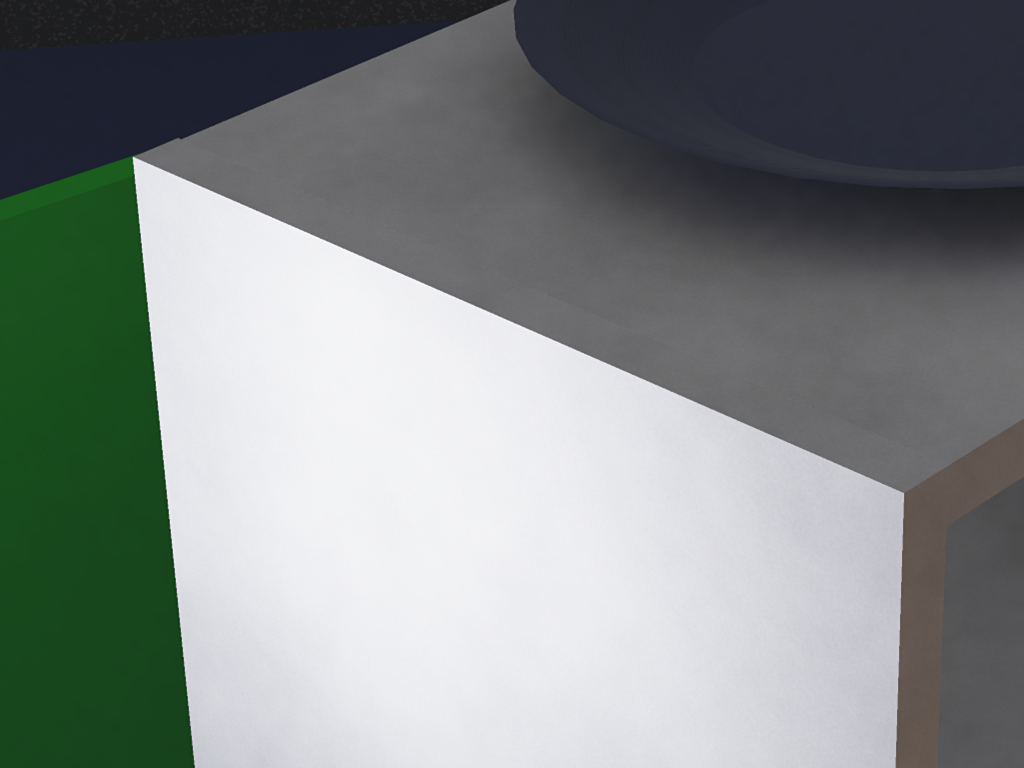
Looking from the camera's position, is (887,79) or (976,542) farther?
(976,542)

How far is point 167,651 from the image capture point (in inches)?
66.73

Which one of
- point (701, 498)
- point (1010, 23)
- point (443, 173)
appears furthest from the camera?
point (1010, 23)

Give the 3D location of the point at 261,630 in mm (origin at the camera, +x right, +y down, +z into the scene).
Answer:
(-72, 71, 918)

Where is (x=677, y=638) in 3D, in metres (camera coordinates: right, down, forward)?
(0.041, 0.063, 0.783)

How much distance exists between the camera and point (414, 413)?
2.708 ft

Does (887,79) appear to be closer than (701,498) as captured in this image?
No

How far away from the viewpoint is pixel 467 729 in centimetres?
86.2

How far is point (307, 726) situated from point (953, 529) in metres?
0.21

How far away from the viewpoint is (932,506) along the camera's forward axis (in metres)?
0.72

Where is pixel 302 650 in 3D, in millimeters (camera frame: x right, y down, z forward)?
(-60, 76, 906)

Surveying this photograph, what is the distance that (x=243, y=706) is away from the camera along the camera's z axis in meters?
0.94

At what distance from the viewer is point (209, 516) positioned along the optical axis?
36.02 inches

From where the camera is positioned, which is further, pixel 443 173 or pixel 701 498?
pixel 443 173

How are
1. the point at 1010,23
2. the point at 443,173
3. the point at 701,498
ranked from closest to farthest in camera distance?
1. the point at 701,498
2. the point at 443,173
3. the point at 1010,23

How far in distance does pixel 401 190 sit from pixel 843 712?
197mm

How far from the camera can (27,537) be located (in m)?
1.61

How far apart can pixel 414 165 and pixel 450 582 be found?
0.12 meters

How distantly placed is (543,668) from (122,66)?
118.07 inches

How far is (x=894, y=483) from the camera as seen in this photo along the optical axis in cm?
71.0

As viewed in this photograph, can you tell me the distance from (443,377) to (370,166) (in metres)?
0.08

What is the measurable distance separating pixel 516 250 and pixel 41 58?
3040 millimetres

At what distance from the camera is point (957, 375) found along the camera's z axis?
753 millimetres
